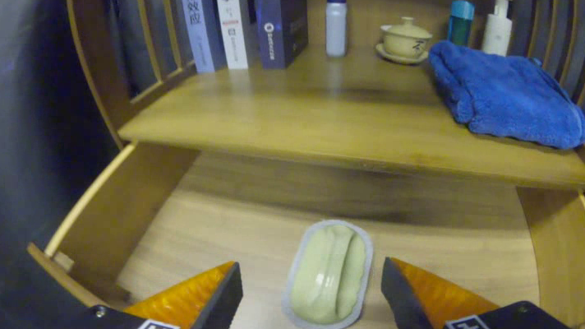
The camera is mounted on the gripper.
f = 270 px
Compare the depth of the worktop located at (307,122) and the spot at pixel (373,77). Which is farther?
The spot at pixel (373,77), by depth.

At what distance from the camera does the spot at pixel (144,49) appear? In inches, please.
Approximately 21.0 inches.

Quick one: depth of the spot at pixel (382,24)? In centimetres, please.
About 39.9 centimetres from the camera.

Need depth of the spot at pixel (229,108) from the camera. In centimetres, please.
That's 27.9 centimetres.

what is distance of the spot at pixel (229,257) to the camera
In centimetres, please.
The camera is 26.4 centimetres from the spot at pixel (229,257).

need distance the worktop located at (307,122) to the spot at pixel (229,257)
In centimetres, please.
About 17.8 centimetres apart.

